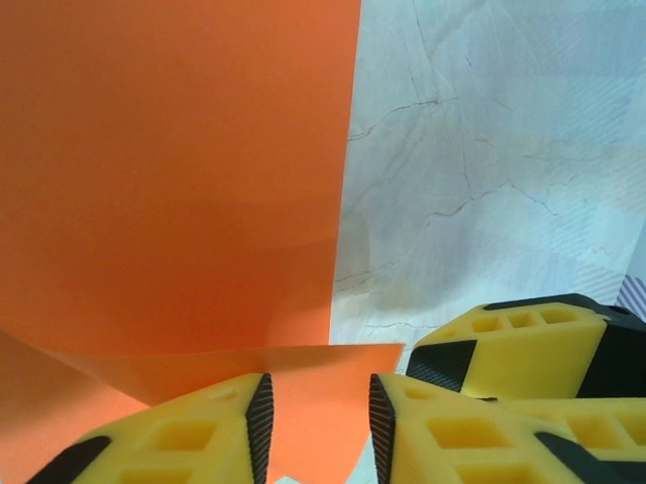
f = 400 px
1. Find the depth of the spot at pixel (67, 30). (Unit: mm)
70 mm
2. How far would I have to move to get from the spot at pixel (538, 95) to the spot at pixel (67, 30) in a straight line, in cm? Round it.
21 cm
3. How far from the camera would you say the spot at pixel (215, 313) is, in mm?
110 mm
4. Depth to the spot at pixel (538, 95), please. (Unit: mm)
198 mm
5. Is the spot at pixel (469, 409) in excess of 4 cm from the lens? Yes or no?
yes
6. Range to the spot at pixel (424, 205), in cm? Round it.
16 cm
